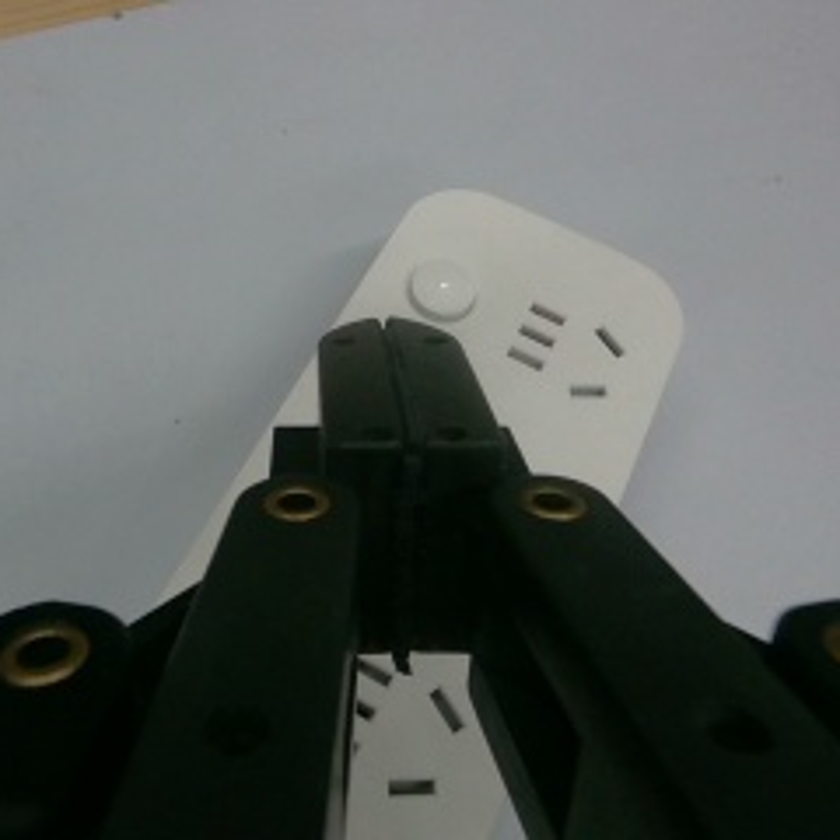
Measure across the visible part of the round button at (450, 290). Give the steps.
True size ≈ 1.5 cm
Edges: (411, 290), (477, 290)
Size in pixels = 477 - 411 = 66 px
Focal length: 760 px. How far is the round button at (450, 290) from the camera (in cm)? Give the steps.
Depth = focal length · true size / size in pixels = 760 · 1.5 / 66 = 17.3 cm
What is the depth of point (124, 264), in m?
0.202
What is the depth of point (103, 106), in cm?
22.8
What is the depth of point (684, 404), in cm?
19.2
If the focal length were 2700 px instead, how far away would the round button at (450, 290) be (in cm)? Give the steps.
Depth = focal length · true size / size in pixels = 2700 · 1.5 / 66 = 61.4 cm
